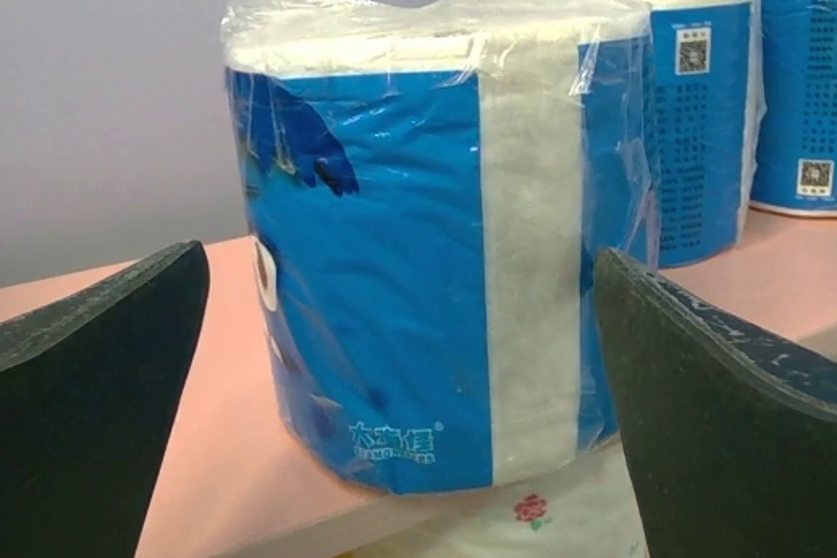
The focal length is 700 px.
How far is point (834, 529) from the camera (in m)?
0.063
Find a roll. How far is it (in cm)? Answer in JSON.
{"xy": [438, 122], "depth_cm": 13.2}
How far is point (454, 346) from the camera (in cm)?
14.6
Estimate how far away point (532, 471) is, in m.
0.159
